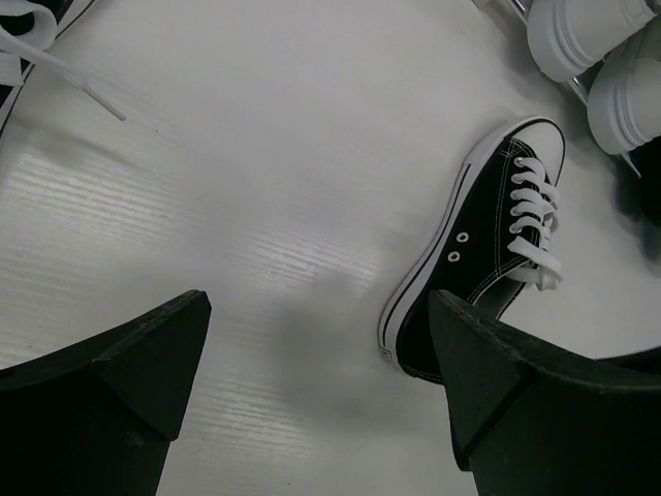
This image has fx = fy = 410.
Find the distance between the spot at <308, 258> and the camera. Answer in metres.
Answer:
0.286 metres
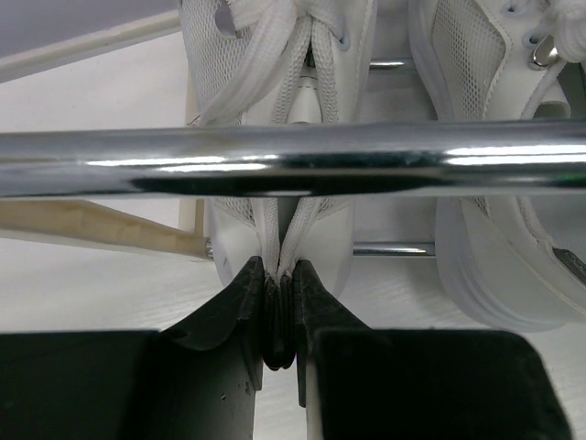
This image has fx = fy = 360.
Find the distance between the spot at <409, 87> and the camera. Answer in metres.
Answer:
0.241 metres
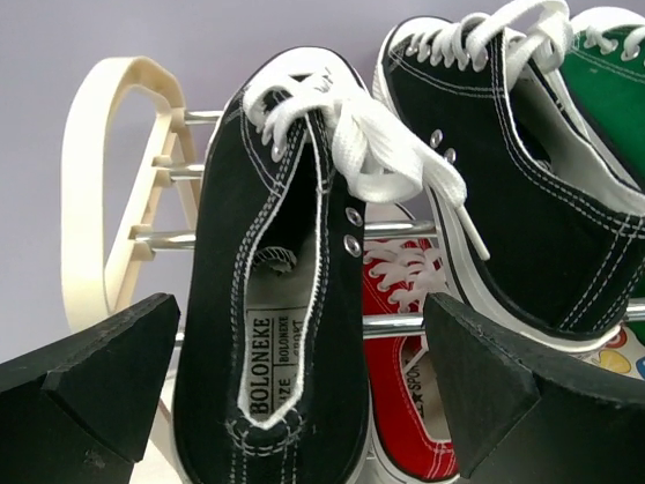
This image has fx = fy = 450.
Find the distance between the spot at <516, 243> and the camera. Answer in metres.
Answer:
0.159 metres
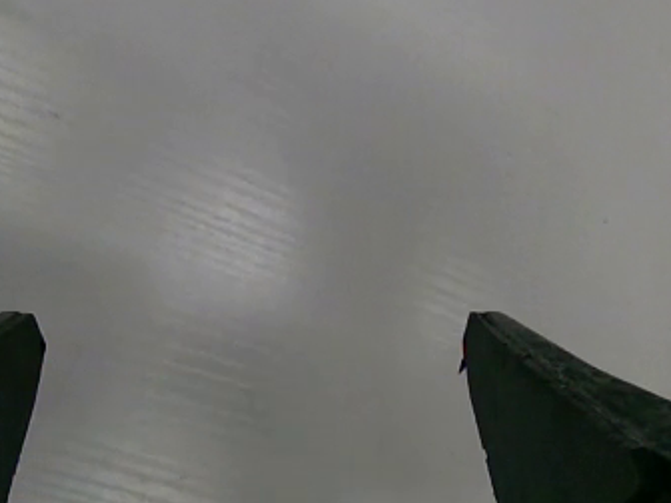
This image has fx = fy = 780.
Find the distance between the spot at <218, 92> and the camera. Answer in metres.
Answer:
0.243 metres
